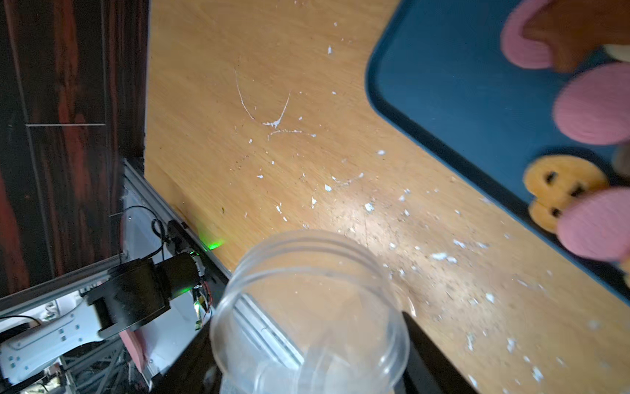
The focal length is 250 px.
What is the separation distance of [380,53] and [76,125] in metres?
0.577

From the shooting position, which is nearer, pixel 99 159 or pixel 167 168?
pixel 167 168

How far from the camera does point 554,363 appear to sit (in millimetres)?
198

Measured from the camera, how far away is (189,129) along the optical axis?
395 mm

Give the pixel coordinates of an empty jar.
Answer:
(310, 311)

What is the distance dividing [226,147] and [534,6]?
334mm

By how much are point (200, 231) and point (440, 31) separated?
43.4cm

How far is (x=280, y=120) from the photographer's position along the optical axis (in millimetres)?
288

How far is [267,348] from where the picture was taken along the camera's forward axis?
81mm

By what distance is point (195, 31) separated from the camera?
336mm

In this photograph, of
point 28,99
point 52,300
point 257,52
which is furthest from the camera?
point 52,300

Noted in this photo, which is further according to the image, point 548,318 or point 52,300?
point 52,300

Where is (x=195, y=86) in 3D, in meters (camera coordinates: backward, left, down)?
(-0.361, 0.182, -0.158)

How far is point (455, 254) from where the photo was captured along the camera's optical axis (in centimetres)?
21.8

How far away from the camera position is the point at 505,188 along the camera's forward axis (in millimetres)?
186

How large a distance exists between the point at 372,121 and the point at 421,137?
4.6cm

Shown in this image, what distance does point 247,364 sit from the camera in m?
0.082

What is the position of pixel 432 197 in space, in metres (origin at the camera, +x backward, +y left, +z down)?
(-0.218, -0.100, -0.001)
